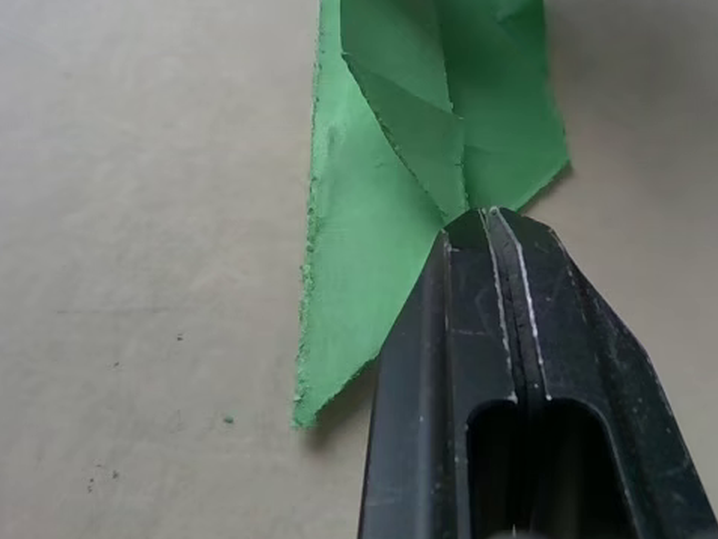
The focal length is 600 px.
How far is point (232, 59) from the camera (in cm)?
15.3
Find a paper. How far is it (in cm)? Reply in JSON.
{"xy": [458, 26], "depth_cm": 17.7}
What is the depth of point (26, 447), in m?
0.10
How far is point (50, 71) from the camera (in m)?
0.14
